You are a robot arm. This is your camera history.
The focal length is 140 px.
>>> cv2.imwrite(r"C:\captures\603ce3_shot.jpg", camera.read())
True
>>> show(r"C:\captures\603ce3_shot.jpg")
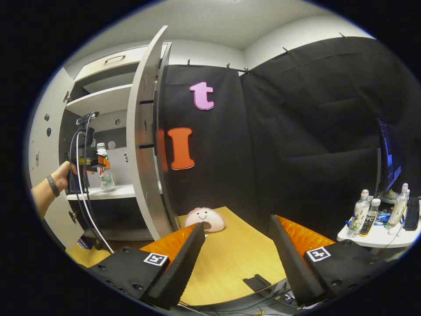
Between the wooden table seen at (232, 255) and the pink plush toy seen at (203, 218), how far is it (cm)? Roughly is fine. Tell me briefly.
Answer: 28 cm
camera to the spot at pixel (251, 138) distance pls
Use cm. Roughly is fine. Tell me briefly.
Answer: Looks like 112 cm.
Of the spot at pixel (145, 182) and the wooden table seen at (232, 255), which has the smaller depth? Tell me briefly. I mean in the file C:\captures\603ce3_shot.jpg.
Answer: The nearer one is the spot at pixel (145, 182).
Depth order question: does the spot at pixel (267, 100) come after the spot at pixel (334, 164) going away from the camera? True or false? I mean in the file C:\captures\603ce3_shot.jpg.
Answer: true
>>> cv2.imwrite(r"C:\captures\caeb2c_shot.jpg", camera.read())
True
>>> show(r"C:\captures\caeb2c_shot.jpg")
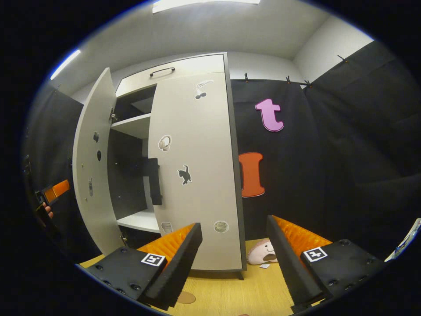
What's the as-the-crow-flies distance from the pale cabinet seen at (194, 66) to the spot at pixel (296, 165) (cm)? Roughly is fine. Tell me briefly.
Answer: It's about 90 cm.
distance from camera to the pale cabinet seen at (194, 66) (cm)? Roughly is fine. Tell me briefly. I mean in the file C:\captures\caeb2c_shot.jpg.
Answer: Roughly 45 cm.
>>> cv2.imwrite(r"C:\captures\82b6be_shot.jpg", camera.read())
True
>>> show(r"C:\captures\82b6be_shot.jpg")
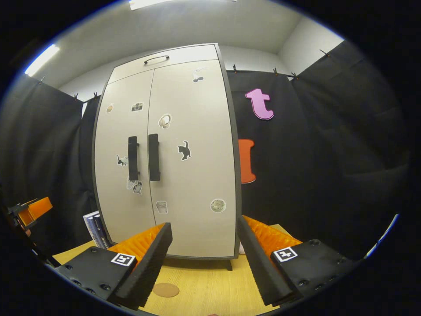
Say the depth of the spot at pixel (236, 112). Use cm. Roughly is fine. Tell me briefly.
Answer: It's roughly 93 cm from the lens.
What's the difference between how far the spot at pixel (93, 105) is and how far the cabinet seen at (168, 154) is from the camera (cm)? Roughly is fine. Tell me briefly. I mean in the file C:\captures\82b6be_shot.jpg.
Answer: 44 cm behind.
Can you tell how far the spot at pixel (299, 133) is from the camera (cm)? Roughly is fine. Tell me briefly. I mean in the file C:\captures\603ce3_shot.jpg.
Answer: Somewhere near 76 cm.
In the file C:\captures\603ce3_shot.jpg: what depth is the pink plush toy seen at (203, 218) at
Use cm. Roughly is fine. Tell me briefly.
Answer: 72 cm from the camera.
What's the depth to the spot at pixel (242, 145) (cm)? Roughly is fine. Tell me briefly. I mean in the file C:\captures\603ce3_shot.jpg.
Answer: Maybe 109 cm.
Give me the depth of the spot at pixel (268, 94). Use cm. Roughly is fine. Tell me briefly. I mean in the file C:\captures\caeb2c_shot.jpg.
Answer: Somewhere near 92 cm.
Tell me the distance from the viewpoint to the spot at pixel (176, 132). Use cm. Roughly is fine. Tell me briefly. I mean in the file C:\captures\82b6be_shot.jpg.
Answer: Estimated at 40 cm.
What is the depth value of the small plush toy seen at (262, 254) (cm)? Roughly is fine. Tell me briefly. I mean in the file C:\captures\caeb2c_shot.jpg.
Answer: The small plush toy seen at (262, 254) sits about 54 cm away.
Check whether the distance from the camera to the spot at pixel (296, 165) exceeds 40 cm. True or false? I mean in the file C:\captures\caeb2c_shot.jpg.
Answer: true
